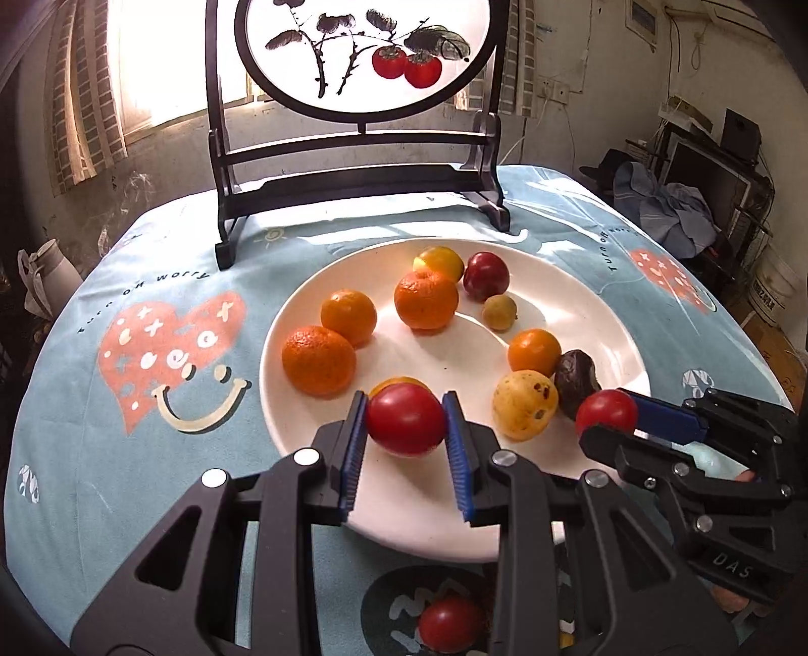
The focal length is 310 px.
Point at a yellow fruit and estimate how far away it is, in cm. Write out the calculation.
Position in the image: (439, 258)
Edge pixels: (419, 255), (464, 269)
Apparent size = √((464 - 419)² + (269 - 255)²) = 47 px
Actual size ≈ 3.9 cm
Distance from the camera = focal length × actual size / apparent size = 310 × 3.9 / 47 = 25.7 cm
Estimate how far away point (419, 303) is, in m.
0.210
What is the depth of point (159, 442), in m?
0.144
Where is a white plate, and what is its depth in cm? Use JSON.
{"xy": [405, 508], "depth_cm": 13.2}
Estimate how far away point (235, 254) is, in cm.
30.7
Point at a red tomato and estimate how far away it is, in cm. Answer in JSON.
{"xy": [405, 418], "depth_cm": 10.3}
